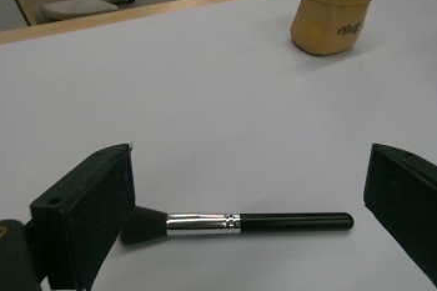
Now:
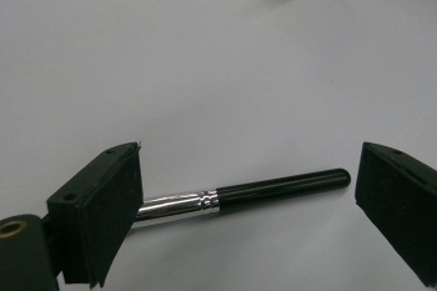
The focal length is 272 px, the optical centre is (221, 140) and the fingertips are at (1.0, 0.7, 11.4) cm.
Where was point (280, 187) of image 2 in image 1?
[291, 221]
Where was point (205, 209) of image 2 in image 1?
[229, 228]
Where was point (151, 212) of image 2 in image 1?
[181, 224]
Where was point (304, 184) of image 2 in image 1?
[312, 221]
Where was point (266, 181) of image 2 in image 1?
[279, 214]
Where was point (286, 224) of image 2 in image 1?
[294, 252]
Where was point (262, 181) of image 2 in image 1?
[276, 213]
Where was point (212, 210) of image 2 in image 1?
[235, 230]
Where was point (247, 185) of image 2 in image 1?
[263, 215]
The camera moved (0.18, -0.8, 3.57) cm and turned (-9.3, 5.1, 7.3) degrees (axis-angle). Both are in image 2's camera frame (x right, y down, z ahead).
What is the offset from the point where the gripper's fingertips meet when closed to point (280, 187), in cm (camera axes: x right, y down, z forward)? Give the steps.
In image 1: (291, 221)
Lens distortion: small
Without the rotation = (291, 221) rotated by (9.3, -5.1, -7.3) degrees = (270, 166)
Disparity in y = 166 − 187 = -21 px
Pixels from centre = 166 − 140 = 26 px
Depth = (focal length × move down − pixels from centre × move ahead) ÷ disparity = (272 × (-0.8) − 26 × 3.57) ÷ (-21) = (-217.6 − 92.82) ÷ (-21) = -310.42 ÷ (-21) = 14.8 cm
Right of the camera = (x − centre x) × depth ÷ focal length = (280 − 221) × 14.8 ÷ 272 = 3.2 cm
Down from the camera = (y − centre y) × depth ÷ focal length = (187 − 140) × 14.8 ÷ 272 = 2.6 cm
From the fingertips = (right, down, depth) − fingertips = (3.2, 2.6, 14.8) − (1.0, 0.7, 11.4) = (2.2, 1.9, 3.4) cm
Between the fingers? no
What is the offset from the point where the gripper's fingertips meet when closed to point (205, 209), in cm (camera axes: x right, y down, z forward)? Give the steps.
In image 1: (229, 228)
Lens distortion: small
Without the rotation = (229, 228) rotated by (9.3, -5.1, -7.3) degrees = (213, 181)
Disparity in y = 181 − 209 = -28 px
Pixels from centre = 181 − 140 = 41 px
Depth = (focal length × move down − pixels from centre × move ahead) ÷ disparity = (272 × (-0.8) − 41 × 3.57) ÷ (-28) = (-217.6 − 146.37) ÷ (-28) = -363.97 ÷ (-28) = 13.0 cm
Right of the camera = (x − centre x) × depth ÷ focal length = (205 − 221) × 13.0 ÷ 272 = -0.8 cm
Down from the camera = (y − centre y) × depth ÷ focal length = (209 − 140) × 13.0 ÷ 272 = 3.3 cm
From the fingertips = (right, down, depth) − fingertips = (-0.8, 3.3, 13.0) − (1.0, 0.7, 11.4) = (-1.8, 2.6, 1.6) cm
Between the fingers? no
